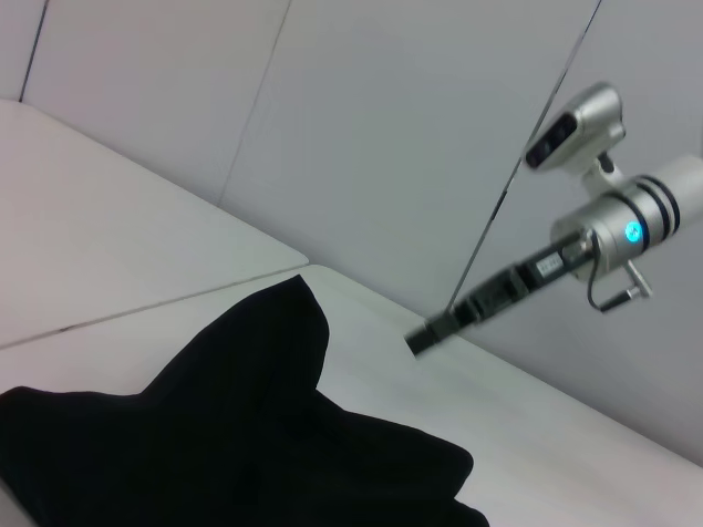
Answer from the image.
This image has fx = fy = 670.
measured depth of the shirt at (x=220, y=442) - 17.4 in
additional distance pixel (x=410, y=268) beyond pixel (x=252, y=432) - 18.9 in
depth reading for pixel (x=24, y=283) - 22.5 in
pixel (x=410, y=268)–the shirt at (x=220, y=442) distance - 21.4 in
